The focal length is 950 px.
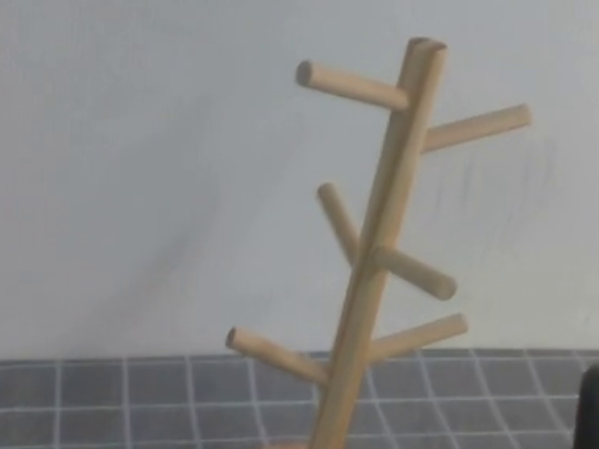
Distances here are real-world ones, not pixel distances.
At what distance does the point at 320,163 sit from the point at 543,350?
284mm

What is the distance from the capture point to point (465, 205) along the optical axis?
73.3cm

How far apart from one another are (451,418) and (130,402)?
0.246m

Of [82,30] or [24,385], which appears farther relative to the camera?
[24,385]

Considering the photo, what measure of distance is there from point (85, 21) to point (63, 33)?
0.053ft

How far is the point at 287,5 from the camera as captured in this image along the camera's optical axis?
627 mm

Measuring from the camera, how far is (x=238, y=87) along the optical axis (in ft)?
2.126

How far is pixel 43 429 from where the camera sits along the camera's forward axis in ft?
2.193

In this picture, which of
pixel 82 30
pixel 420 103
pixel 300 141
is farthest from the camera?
pixel 300 141

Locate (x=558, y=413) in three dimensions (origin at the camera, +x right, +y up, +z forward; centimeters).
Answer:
(20.6, -15.0, 76.3)

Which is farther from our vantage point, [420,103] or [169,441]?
[169,441]

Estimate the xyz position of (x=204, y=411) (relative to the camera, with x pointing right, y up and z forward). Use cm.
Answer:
(-7.1, -14.0, 70.8)

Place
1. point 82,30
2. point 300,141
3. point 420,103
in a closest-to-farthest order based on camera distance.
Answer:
point 420,103
point 82,30
point 300,141

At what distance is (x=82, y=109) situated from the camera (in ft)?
2.079

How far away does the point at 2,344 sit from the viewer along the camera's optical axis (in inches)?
28.00

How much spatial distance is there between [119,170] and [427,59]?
280 mm

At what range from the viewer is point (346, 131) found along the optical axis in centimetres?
68.1

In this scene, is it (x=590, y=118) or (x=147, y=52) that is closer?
(x=147, y=52)

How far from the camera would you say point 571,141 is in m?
0.724

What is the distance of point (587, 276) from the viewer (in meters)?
0.793

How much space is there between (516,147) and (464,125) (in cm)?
25.9

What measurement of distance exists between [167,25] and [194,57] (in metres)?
0.028

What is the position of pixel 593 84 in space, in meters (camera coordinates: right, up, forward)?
(0.214, 0.102, 0.703)
